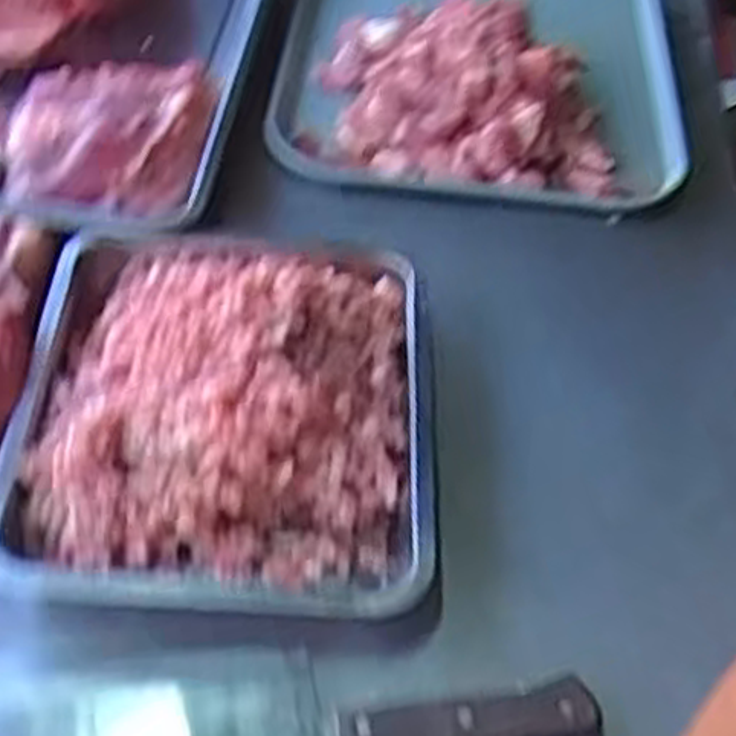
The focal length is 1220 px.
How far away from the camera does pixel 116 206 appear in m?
0.90

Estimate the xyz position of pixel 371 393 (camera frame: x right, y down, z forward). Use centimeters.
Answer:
(0.2, 1.6, 79.4)

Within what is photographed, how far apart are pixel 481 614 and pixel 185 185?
0.41 meters

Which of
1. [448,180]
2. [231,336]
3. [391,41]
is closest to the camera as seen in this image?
[231,336]

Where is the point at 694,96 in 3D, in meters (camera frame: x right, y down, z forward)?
(0.287, -0.239, 1.076)

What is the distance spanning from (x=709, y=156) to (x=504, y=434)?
1.139ft

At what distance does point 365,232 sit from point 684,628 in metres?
0.37

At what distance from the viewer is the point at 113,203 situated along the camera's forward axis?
904 mm

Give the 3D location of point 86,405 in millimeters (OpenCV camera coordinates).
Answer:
(-176, 23, 760)

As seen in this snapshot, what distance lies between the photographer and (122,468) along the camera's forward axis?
0.71 meters

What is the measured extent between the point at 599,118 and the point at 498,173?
0.14 m

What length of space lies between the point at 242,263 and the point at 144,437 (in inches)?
6.81

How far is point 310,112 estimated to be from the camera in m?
1.03

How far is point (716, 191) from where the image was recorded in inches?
39.54

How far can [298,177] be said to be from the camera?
98.4cm

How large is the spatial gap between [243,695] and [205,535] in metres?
0.10

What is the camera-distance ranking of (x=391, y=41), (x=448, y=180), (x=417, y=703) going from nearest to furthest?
1. (x=417, y=703)
2. (x=448, y=180)
3. (x=391, y=41)

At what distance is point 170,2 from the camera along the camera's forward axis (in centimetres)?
122.1

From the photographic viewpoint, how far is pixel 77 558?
2.289 ft

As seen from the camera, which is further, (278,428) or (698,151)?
(698,151)

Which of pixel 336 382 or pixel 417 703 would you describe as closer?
pixel 417 703

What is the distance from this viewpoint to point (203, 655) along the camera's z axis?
692 mm

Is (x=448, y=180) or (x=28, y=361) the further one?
(x=448, y=180)
